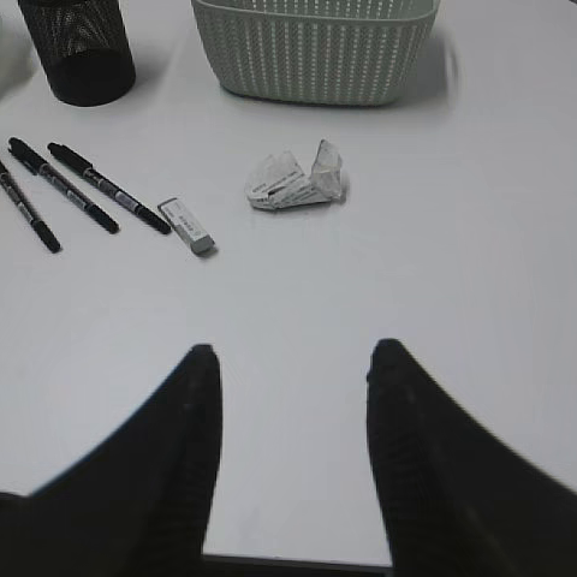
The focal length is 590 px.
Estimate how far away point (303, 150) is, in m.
0.475
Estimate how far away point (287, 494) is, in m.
0.315
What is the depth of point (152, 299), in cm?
38.6
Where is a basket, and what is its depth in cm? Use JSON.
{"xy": [314, 54], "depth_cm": 46.0}
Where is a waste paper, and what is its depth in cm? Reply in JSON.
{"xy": [296, 180], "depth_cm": 43.0}
